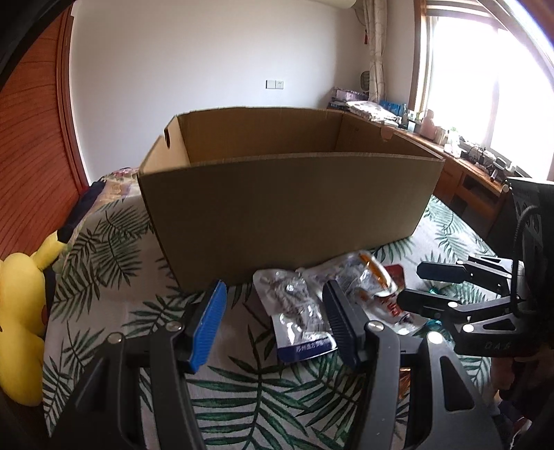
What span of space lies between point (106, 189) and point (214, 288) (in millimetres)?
1015

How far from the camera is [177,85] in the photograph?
1367 millimetres

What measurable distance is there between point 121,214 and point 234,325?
0.26m

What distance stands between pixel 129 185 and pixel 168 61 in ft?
4.13

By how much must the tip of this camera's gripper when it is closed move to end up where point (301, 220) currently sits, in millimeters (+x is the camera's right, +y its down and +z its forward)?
(21, -42, 34)

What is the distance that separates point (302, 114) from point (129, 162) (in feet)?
6.48

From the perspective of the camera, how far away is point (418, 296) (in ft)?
0.43

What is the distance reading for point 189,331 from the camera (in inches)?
2.72

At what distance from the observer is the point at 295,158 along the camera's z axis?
4.93 inches

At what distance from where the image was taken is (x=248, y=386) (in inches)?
4.86

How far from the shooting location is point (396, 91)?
143.2cm

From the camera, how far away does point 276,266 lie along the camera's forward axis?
0.20m

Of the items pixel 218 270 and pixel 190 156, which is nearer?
pixel 218 270

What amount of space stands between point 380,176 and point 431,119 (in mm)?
1663

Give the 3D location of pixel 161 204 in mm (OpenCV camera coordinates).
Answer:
(-69, -15, 116)

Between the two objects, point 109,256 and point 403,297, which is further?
point 109,256

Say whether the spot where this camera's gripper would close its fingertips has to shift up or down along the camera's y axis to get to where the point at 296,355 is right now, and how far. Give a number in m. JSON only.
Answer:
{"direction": "down", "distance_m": 0.054}

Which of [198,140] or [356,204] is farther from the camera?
[198,140]

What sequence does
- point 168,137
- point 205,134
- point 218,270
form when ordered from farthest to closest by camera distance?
point 205,134
point 168,137
point 218,270

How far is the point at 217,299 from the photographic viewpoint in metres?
0.10

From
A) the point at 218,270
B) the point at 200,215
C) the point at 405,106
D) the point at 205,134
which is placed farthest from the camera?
the point at 405,106

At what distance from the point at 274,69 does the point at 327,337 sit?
6.878ft

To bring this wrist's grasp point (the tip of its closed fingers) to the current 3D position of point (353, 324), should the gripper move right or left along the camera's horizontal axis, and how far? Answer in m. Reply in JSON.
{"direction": "right", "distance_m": 0.032}

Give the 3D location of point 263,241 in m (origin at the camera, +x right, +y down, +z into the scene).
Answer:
(-0.009, 0.009, 0.166)

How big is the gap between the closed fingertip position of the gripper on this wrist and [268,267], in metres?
0.06

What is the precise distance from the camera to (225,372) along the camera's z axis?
131 millimetres

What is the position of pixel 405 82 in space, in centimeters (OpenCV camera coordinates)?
(117.1, -132.2, 129.3)
